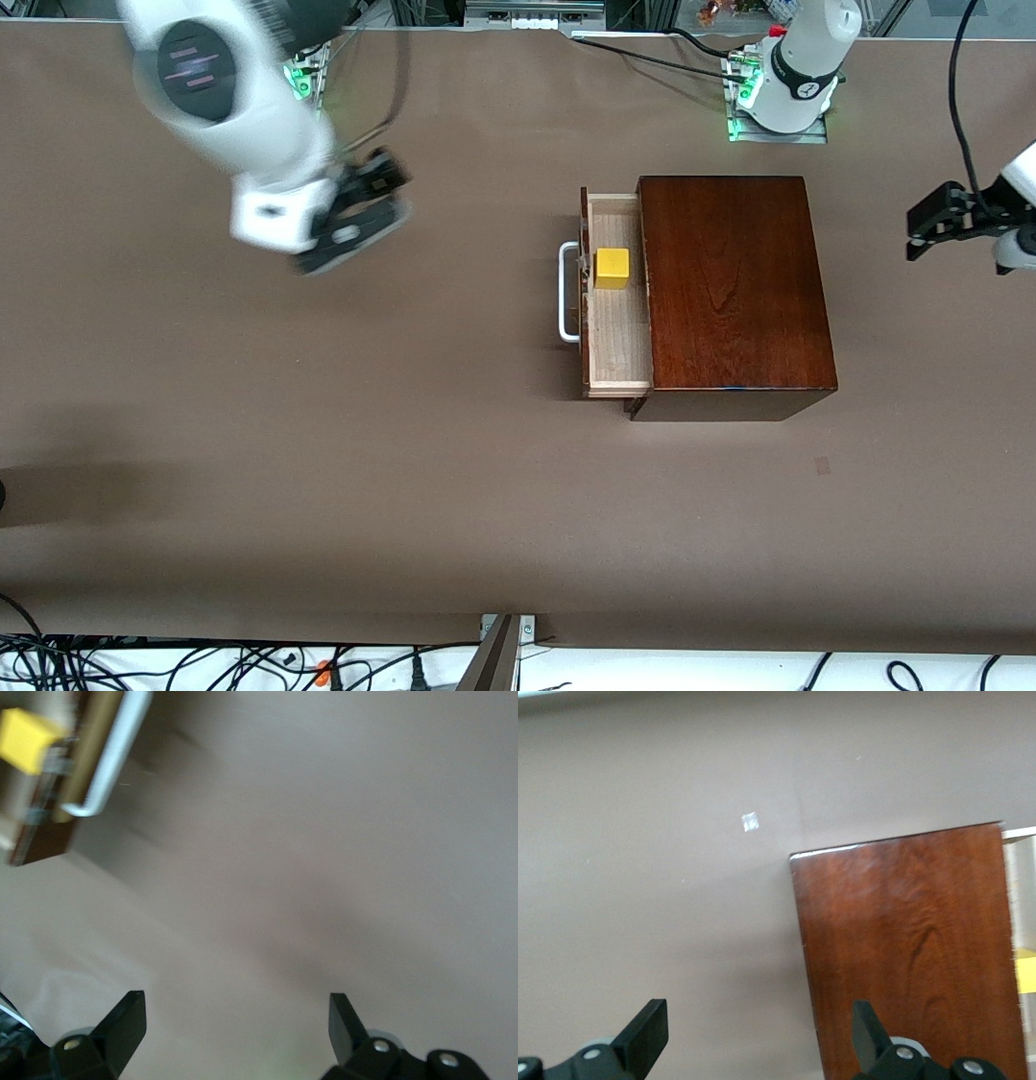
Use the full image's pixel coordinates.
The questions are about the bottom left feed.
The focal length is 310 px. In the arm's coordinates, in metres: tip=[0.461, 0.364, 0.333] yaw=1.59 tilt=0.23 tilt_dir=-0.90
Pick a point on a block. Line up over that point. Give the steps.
Block: pixel (29, 738)
Spot straight below the gripper: (293, 867)
Offset right in the image ~ -0.264 m
Offset up in the image ~ 0.170 m
Image right, in the arm's axes = (cos(yaw), sin(yaw)) = (cos(1.59), sin(1.59)) = (-0.019, 1.000)
Image up, in the arm's axes = (-sin(yaw), cos(yaw)) = (-1.000, -0.019)
Move = offset right * image right + offset up * image up = -0.264 * (-0.019, 1.000) + 0.170 * (-1.000, -0.019) = (-0.165, -0.267) m
New position = tip + move = (0.461, 0.364) + (-0.165, -0.267) = (0.296, 0.097) m
Length of the move = sqrt((-0.165)**2 + (-0.267)**2) = 0.314 m
Lined up before moving (within 0.02 m)? 0.314 >= 0.02, so no
